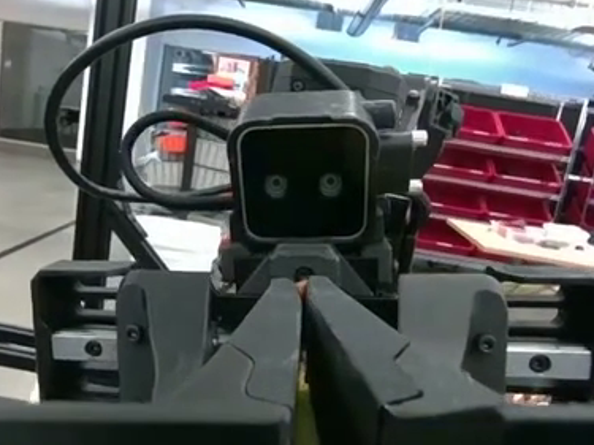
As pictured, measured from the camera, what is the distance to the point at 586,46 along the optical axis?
4.773m

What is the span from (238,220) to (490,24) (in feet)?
16.924

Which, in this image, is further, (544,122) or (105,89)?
(544,122)

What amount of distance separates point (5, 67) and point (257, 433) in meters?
5.783

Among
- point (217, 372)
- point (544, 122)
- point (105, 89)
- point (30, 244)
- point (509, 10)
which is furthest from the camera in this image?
point (509, 10)

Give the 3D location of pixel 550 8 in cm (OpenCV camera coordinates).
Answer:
(213.7, -182.2, 450.0)

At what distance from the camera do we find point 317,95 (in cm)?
18.7

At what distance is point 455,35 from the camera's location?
190.02 inches

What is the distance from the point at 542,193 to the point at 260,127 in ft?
13.549

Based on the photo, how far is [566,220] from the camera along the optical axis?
406.7 cm

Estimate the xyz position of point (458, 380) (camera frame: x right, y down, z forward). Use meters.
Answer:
(0.020, 0.019, 0.065)

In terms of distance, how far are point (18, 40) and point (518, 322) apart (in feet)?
18.648

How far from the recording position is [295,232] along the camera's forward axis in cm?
18.5

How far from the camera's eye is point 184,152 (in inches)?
97.69

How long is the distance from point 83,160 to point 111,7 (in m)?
0.171

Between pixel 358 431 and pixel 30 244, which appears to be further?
pixel 30 244

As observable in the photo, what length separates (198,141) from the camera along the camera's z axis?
2.517 meters

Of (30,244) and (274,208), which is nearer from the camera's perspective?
(274,208)

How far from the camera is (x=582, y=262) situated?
93.79 inches

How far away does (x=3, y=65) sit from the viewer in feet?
15.667

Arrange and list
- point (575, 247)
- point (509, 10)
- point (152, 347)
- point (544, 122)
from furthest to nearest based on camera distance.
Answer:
point (509, 10) → point (544, 122) → point (575, 247) → point (152, 347)

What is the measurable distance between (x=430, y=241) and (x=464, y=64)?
2.020 metres

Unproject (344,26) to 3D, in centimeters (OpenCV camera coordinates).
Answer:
(42.9, -183.5, 478.2)
